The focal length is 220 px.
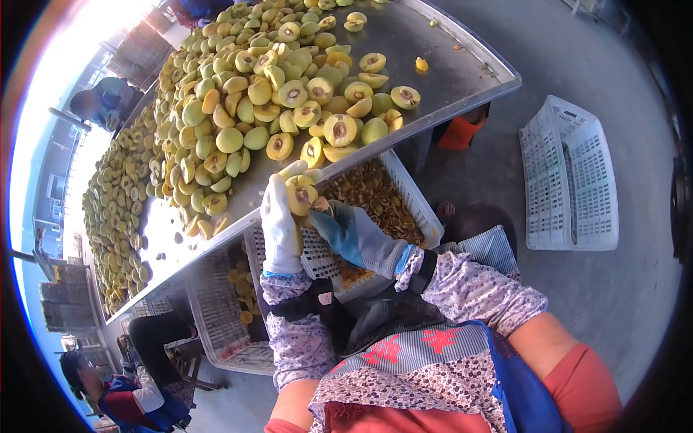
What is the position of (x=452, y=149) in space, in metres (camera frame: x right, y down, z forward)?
(0.372, -0.212, 0.727)

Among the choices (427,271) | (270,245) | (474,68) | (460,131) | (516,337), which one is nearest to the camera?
(516,337)

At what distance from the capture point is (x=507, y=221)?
0.974ft

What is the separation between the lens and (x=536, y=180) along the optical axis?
22.36 inches

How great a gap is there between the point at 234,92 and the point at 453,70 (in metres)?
0.48

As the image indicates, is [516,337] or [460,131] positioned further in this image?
[460,131]

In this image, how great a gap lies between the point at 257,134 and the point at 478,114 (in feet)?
2.02

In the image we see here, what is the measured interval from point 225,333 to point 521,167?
1.33 meters

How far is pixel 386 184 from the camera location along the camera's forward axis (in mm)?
710

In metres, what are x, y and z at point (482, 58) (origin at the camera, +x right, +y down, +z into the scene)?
(0.318, -0.361, 0.371)

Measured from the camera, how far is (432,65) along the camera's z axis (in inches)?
16.43

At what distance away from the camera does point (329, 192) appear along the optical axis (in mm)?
695

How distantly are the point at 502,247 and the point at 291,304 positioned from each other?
0.32 metres

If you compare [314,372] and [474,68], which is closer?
[314,372]

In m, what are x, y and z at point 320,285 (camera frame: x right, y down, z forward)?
(-0.047, 0.121, 0.330)

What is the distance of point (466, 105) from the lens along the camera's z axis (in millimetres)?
333

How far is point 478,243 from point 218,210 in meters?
0.51

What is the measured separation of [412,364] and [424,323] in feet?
0.43

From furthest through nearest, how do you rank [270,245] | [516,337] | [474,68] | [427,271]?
[474,68]
[270,245]
[427,271]
[516,337]

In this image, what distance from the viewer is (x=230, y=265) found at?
83.0 cm

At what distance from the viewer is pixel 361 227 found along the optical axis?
0.30 m

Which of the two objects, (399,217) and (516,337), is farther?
(399,217)

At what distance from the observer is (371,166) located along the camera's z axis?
0.70 metres
